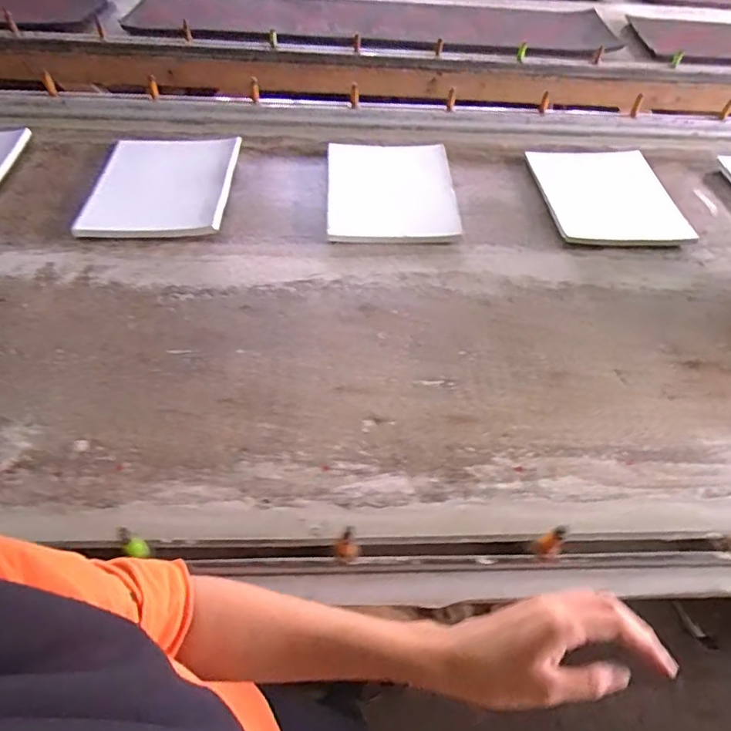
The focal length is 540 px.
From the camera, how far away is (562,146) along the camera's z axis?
1.065m

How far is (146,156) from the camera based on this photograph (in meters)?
0.926

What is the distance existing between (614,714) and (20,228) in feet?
4.859

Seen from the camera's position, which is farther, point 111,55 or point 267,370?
point 111,55

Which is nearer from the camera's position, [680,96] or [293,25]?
[680,96]

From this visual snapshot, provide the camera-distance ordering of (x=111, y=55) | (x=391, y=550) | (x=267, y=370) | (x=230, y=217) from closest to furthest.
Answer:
(x=391, y=550) < (x=267, y=370) < (x=230, y=217) < (x=111, y=55)

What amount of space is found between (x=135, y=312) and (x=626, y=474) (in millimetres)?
637

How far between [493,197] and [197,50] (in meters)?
0.901

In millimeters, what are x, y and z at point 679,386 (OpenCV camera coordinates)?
(400, 27, 684)

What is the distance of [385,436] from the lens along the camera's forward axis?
61.5 centimetres

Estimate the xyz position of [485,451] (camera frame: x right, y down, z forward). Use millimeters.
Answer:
(136, 97, 609)

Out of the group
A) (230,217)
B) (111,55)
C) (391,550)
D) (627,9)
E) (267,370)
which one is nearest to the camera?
(391,550)

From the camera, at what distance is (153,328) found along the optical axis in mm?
705

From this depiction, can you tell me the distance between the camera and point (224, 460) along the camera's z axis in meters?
0.584

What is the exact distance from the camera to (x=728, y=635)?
128.2cm

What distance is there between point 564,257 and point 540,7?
1253mm

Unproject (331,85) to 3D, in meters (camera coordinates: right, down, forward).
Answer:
(-0.089, -0.743, 1.429)

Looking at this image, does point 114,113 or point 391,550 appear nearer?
point 391,550

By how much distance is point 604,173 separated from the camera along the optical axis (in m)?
0.999

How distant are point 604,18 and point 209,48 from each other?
1217 millimetres

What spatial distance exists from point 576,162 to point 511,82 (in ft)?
1.741

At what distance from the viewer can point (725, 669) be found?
1238 millimetres

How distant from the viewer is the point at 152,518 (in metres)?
0.540
